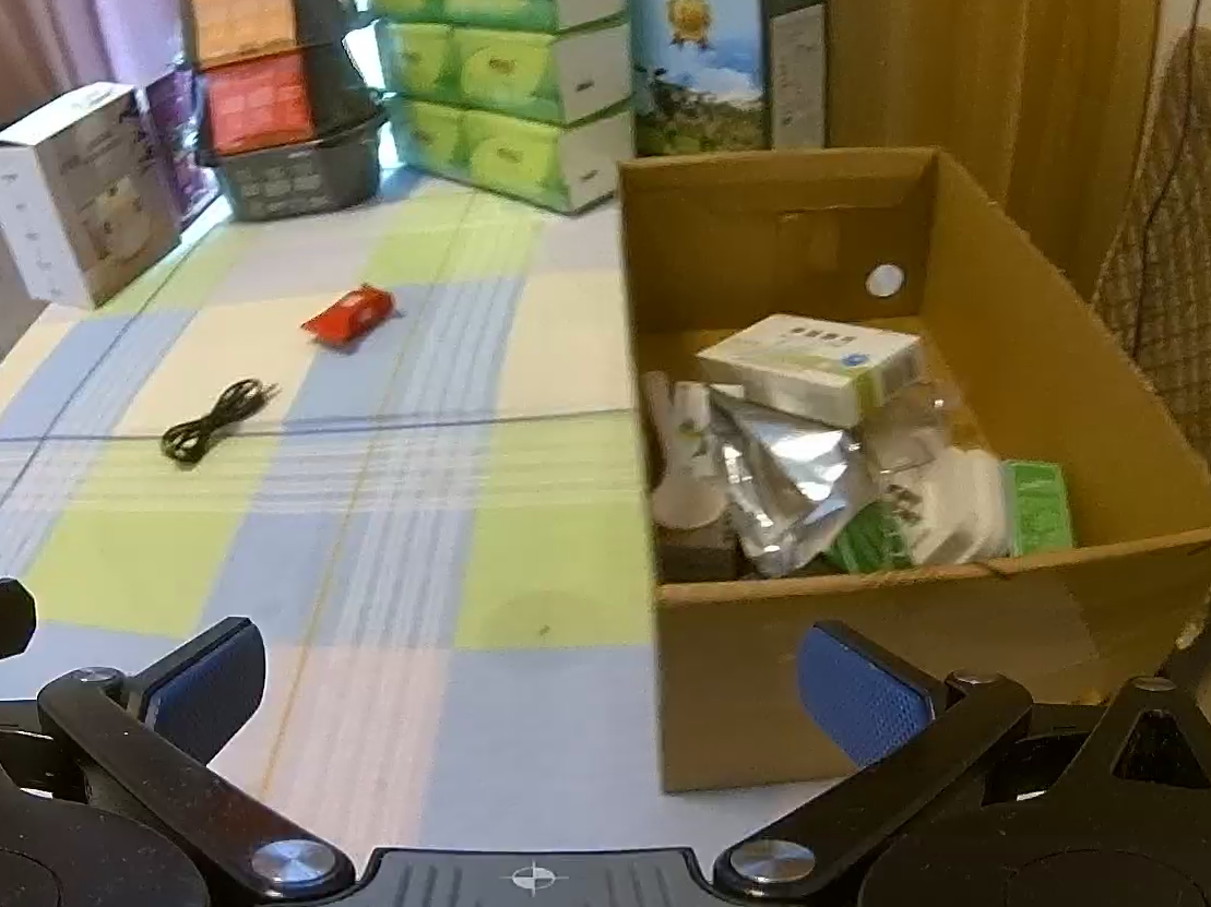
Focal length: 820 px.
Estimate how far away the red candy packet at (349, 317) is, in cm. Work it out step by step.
Physical size: about 6.4 cm
Edge pixels: (318, 339), (388, 292)
Size in pixels = sqrt((388 - 318)^2 + (339 - 292)^2) = 84 px
Depth = focal length * physical size / size in pixels = 820 * 6.4 / 84 = 62.5 cm
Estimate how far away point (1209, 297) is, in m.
0.61
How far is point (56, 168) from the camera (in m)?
0.61
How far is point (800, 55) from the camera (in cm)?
63.8
